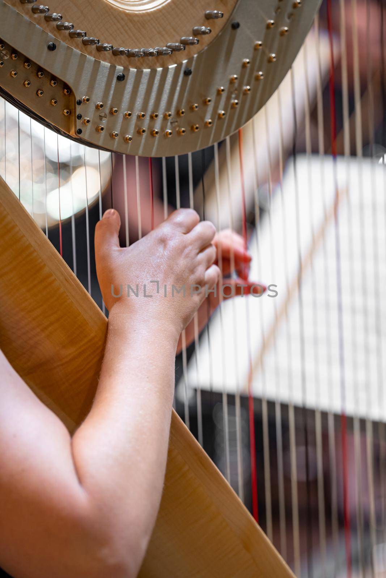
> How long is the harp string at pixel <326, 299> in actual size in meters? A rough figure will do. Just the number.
0.52
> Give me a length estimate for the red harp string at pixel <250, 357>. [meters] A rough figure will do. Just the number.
0.32
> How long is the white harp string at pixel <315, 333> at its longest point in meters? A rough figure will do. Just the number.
0.43
